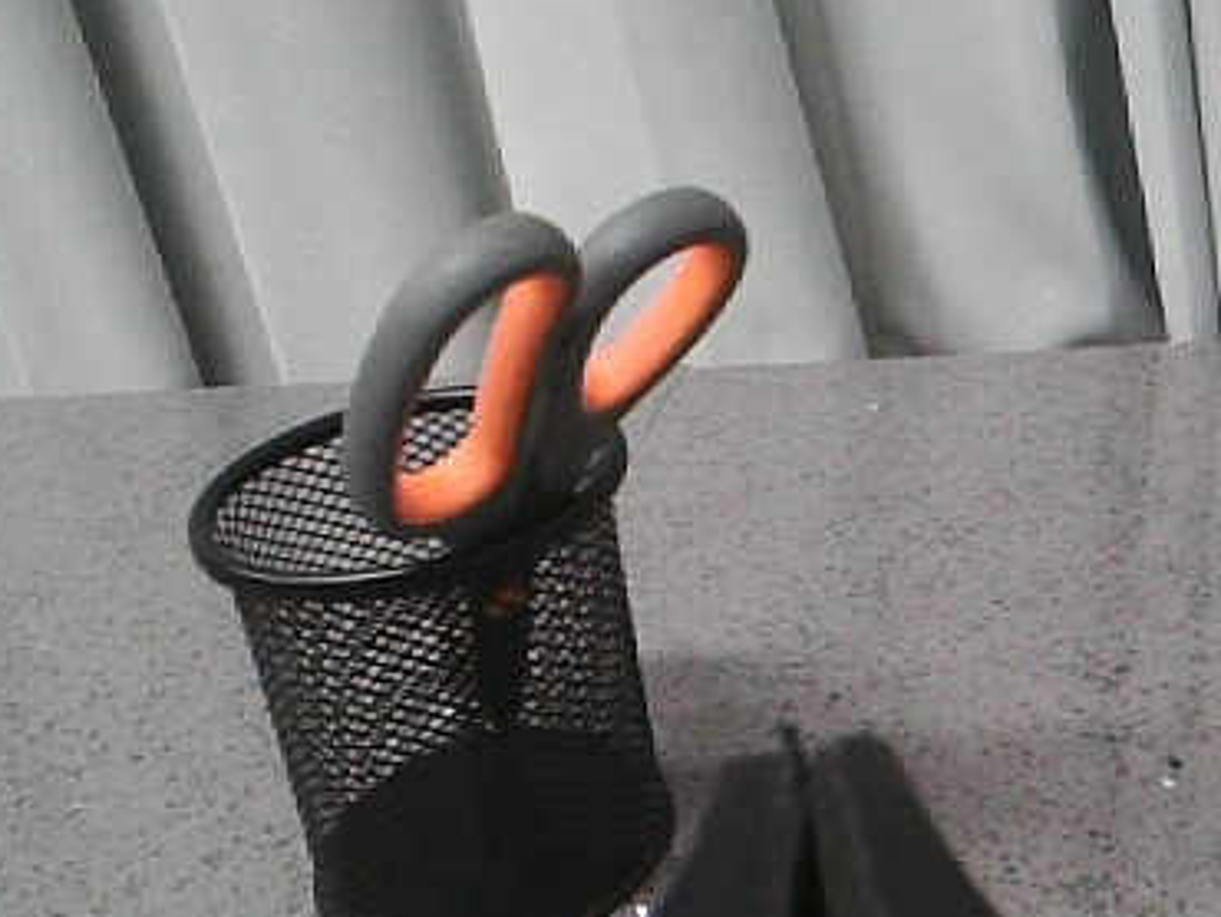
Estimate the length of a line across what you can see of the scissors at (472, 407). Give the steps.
Real size ≈ 6.9 cm
Opposite edges: (378, 525), (640, 198)
Size in the image = √((640 - 378)² + (525 - 198)²) = 419 px
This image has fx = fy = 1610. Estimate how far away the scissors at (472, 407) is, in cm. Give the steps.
Depth = focal length · real size / size in the image = 1610 · 6.9 / 419 = 26.5 cm
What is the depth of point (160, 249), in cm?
67.3
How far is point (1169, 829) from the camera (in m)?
0.35
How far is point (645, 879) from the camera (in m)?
0.35
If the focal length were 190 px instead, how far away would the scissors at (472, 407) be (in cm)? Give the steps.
Depth = focal length · real size / size in the image = 190 · 6.9 / 419 = 3.1 cm
